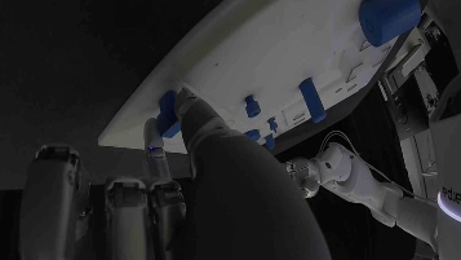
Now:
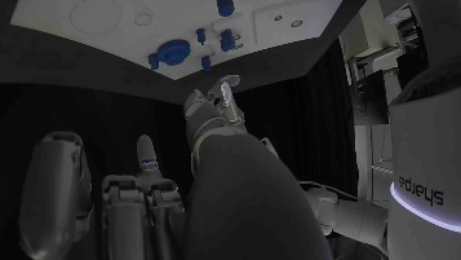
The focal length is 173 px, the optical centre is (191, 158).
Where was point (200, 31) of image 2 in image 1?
[271, 120]
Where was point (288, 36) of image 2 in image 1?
[342, 97]
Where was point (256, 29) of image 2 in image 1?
hidden
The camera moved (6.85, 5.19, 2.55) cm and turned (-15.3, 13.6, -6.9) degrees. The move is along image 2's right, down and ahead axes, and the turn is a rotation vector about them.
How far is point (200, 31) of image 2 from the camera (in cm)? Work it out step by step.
Match in image 1: (271, 120)
Lens distortion: too large to triangulate
Depth ≈ 25.2 cm
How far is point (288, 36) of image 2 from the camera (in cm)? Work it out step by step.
Match in image 1: (342, 97)
Lens distortion: too large to triangulate
Depth ≈ 29.4 cm
